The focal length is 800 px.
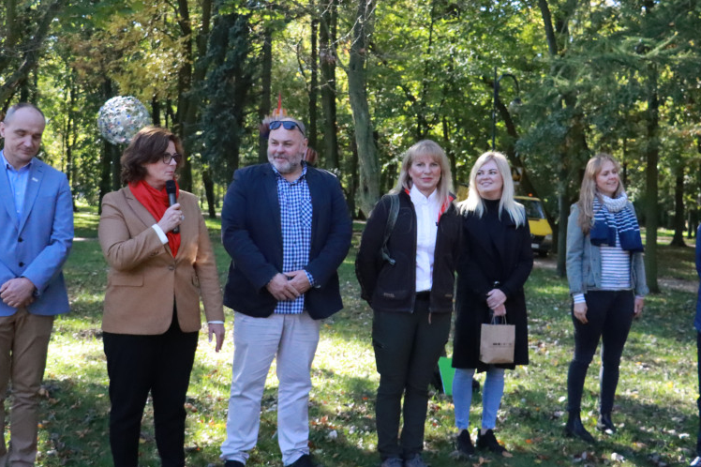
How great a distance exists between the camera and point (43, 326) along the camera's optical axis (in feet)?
15.4

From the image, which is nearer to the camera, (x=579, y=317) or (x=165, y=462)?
(x=165, y=462)

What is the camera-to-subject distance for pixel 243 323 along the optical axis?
515 centimetres

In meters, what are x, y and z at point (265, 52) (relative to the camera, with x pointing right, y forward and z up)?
(-2.64, 24.89, 5.64)

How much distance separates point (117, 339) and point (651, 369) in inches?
267

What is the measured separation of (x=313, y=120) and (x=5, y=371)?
2269cm

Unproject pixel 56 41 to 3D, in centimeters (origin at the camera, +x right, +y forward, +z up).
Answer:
(-480, 1300, 313)

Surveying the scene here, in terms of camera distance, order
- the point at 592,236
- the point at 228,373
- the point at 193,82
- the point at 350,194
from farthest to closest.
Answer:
the point at 350,194, the point at 193,82, the point at 228,373, the point at 592,236

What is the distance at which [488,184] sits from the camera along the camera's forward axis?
19.0ft

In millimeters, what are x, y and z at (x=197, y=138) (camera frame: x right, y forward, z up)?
(-4955, 25785, 3073)

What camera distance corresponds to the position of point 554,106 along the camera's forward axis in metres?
15.2

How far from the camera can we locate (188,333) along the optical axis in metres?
4.76

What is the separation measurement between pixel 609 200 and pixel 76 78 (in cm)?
2610

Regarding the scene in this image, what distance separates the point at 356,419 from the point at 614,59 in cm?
865

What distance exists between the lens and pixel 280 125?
5105mm

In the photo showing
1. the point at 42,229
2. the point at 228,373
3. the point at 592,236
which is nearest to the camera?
the point at 42,229

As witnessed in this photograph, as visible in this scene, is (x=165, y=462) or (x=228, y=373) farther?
(x=228, y=373)

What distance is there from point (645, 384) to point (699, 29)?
6.38 m

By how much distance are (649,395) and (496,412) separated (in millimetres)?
2732

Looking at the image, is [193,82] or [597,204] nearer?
[597,204]

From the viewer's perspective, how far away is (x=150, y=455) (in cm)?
557

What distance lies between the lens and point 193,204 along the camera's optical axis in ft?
16.4

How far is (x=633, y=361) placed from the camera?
9.74 m
